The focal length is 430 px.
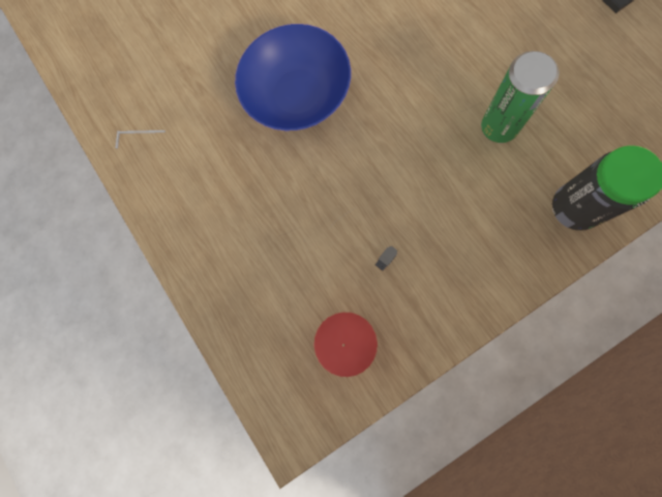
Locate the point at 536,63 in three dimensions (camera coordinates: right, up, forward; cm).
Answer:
(22.6, 20.4, 46.9)

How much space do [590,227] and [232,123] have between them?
0.513 meters

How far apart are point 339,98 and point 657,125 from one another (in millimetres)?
433

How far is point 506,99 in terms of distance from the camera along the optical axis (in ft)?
1.641

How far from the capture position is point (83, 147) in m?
0.657

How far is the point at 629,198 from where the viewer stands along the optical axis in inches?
17.22

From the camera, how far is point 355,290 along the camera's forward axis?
57.6 centimetres

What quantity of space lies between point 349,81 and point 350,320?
0.325m

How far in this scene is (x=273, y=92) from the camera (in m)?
0.639

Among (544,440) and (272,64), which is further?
(544,440)

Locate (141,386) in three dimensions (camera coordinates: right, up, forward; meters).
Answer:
(-0.532, -0.387, 1.192)

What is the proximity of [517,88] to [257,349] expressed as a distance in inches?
17.71

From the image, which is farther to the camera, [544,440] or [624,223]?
[544,440]

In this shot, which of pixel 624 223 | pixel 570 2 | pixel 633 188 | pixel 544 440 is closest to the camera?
pixel 633 188

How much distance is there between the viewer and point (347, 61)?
1.947 ft

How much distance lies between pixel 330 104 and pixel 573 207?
13.72 inches

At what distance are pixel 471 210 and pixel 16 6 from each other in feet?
2.689

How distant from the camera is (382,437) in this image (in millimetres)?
1106

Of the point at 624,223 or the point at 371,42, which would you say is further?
the point at 371,42

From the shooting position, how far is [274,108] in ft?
2.077

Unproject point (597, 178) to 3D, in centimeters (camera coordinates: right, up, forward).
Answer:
(28.6, 7.5, 45.7)

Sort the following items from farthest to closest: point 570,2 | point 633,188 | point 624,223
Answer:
point 570,2 → point 624,223 → point 633,188

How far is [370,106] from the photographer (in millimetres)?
624
